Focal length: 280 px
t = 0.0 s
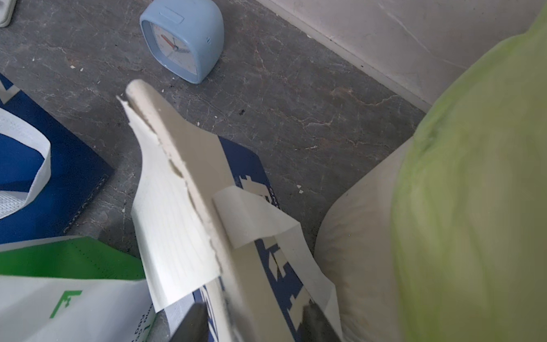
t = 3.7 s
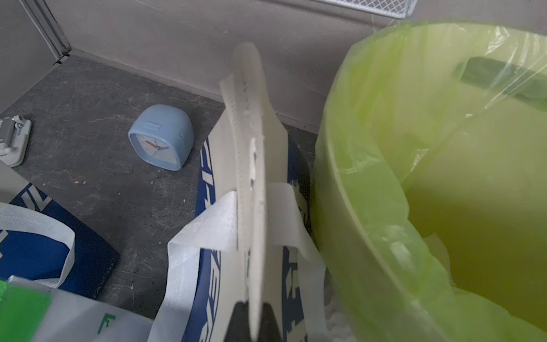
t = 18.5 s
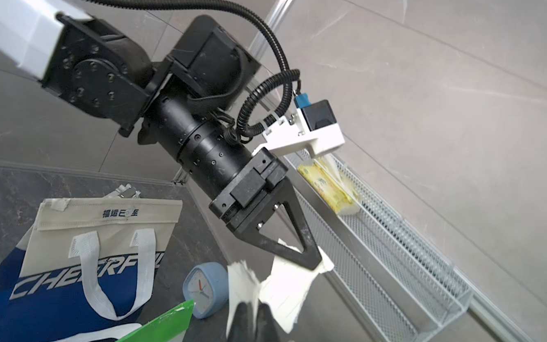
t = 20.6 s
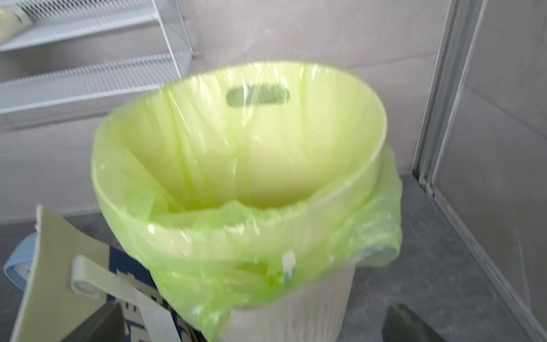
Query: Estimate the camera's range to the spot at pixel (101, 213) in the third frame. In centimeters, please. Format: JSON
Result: {"result_cm": 33.5}
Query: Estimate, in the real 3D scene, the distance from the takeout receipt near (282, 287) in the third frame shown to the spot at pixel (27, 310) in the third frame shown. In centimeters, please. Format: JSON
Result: {"result_cm": 30.7}
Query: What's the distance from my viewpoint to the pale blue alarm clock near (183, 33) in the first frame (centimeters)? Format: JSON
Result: {"result_cm": 31.1}
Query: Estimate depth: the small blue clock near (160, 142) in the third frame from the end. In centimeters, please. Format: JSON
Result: {"result_cm": 43.0}
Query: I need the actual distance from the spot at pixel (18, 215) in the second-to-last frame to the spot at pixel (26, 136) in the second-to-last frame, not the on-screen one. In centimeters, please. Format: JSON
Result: {"result_cm": 22.6}
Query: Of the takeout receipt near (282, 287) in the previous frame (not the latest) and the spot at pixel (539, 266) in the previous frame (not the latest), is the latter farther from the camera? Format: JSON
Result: {"result": true}
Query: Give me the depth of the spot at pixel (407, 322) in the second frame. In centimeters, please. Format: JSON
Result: {"result_cm": 12.4}
